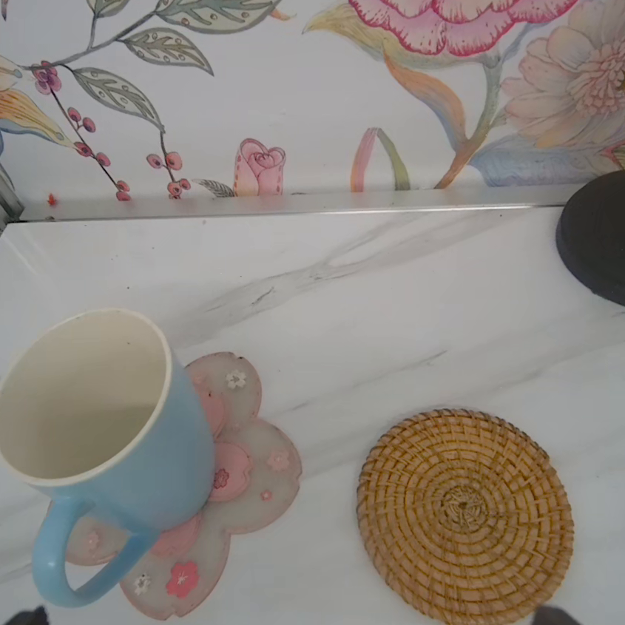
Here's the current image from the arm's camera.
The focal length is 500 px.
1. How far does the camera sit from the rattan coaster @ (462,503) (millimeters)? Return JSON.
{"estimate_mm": 263}
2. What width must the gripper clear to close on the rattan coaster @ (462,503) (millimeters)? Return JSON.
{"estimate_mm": 106}
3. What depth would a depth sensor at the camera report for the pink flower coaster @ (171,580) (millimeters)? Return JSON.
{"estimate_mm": 271}
